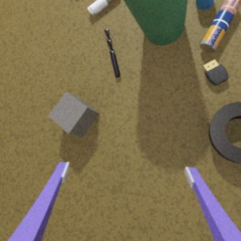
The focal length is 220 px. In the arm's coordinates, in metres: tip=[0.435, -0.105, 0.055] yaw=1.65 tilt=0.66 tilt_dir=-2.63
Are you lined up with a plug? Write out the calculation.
Plug: pixel (215, 73)
Spot straight below the gripper: (148, 164)
Error right in the image ≈ 0.077 m
Error up in the image ≈ 0.102 m
Image right, in the arm's axes = (cos(yaw), sin(yaw)) = (cos(1.65), sin(1.65)) = (-0.079, 0.997)
Image up, in the arm's axes = (-sin(yaw), cos(yaw)) = (-0.997, -0.079)
Move = error right · image right + error up · image up = 0.077 · (-0.079, 0.997) + 0.102 · (-0.997, -0.079) = (-0.108, 0.069) m
Goal = tip + move = (0.435, -0.105) + (-0.108, 0.069) = (0.327, -0.036) m
Distance to move = √((-0.108)² + 0.069²) = 0.128 m
Lined up (within 0.02 m)? 0.128 ≥ 0.02, so no
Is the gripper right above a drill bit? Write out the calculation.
Drill bit: pixel (112, 55)
Spot straight below the gripper: (148, 164)
Error right in the image ≈ -0.047 m
Error up in the image ≈ 0.139 m
Image right, in the arm's axes = (cos(yaw), sin(yaw)) = (cos(1.65), sin(1.65)) = (-0.079, 0.997)
Image up, in the arm's axes = (-sin(yaw), cos(yaw)) = (-0.997, -0.079)
Move = error right · image right + error up · image up = -0.047 · (-0.079, 0.997) + 0.139 · (-0.997, -0.079) = (-0.135, -0.058) m
Goal = tip + move = (0.435, -0.105) + (-0.135, -0.058) = (0.300, -0.163) m
Distance to move = √((-0.135)² + (-0.058)²) = 0.147 m
Lined up (within 0.02 m)? 0.147 ≥ 0.02, so no
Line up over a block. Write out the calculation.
Block: pixel (74, 114)
Spot straight below the gripper: (148, 164)
Error right in the image ≈ -0.081 m
Error up in the image ≈ 0.054 m
Image right, in the arm's axes = (cos(yaw), sin(yaw)) = (cos(1.65), sin(1.65)) = (-0.079, 0.997)
Image up, in the arm's axes = (-sin(yaw), cos(yaw)) = (-0.997, -0.079)
Move = error right · image right + error up · image up = -0.081 · (-0.079, 0.997) + 0.054 · (-0.997, -0.079) = (-0.047, -0.085) m
Goal = tip + move = (0.435, -0.105) + (-0.047, -0.085) = (0.388, -0.190) m
Distance to move = √((-0.047)² + (-0.085)²) = 0.097 m
Lined up already (within 0.02 m)? 0.097 ≥ 0.02, so no
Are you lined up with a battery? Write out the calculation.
Battery: pixel (220, 24)
Spot straight below the gripper: (148, 164)
Error right in the image ≈ 0.086 m
Error up in the image ≈ 0.157 m
Image right, in the arm's axes = (cos(yaw), sin(yaw)) = (cos(1.65), sin(1.65)) = (-0.079, 0.997)
Image up, in the arm's axes = (-sin(yaw), cos(yaw)) = (-0.997, -0.079)
Move = error right · image right + error up · image up = 0.086 · (-0.079, 0.997) + 0.157 · (-0.997, -0.079) = (-0.163, 0.073) m
Goal = tip + move = (0.435, -0.105) + (-0.163, 0.073) = (0.272, -0.032) m
Distance to move = √((-0.163)² + 0.073²) = 0.179 m
Lined up (within 0.02 m)? 0.179 ≥ 0.02, so no
